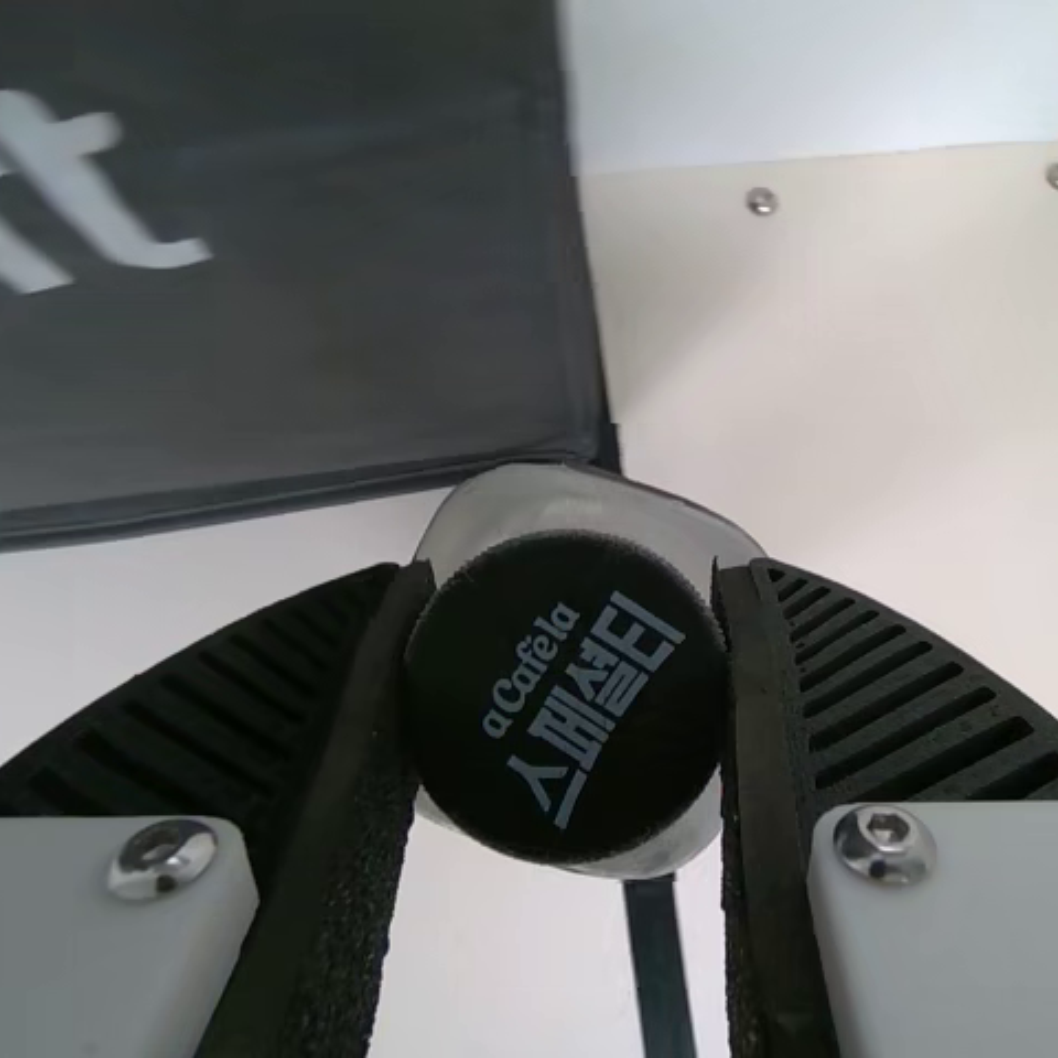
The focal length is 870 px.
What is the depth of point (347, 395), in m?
0.245
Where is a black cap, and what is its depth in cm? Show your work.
Pixel: (565, 662)
Opposite edges: (565, 534), (565, 862)
Size in pixels = 862 - 534 = 328 px
Actual size ≈ 3.7 cm
Distance from the camera = focal length * actual size / size in pixels = 870 * 3.7 / 328 = 9.8 cm
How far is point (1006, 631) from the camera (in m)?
0.346
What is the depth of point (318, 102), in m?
0.137
